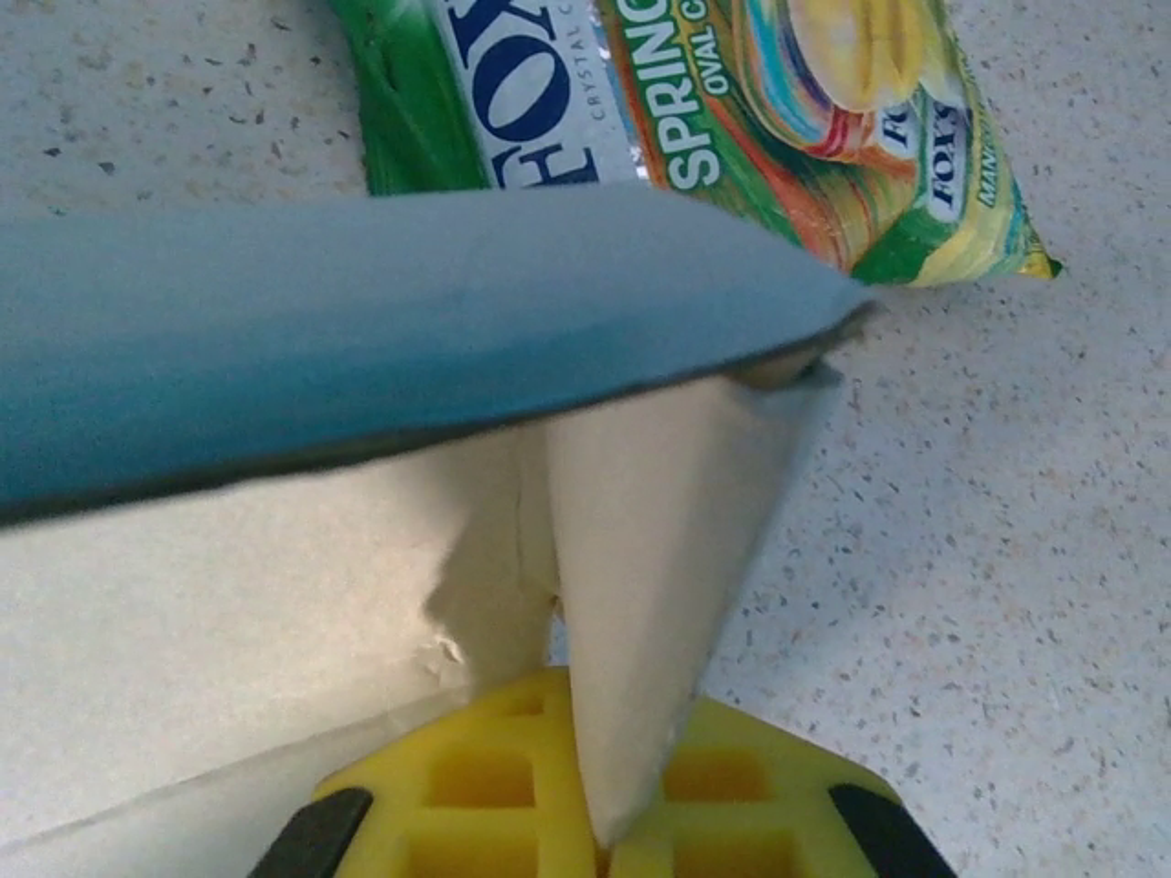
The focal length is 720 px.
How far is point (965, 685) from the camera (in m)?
0.175
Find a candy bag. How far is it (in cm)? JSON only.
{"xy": [827, 119], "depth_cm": 14.7}
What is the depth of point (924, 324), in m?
0.198
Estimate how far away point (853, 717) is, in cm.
16.1
